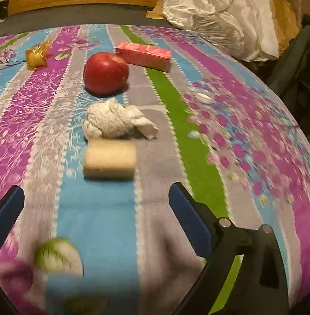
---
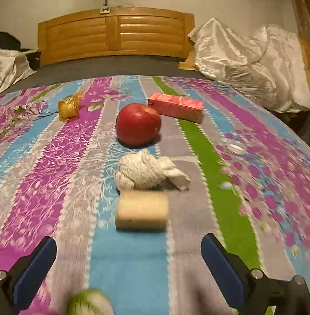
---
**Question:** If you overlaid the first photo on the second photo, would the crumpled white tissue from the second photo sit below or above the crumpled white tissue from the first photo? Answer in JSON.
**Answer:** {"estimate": "below"}

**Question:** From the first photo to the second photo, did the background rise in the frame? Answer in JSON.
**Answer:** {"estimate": "no"}

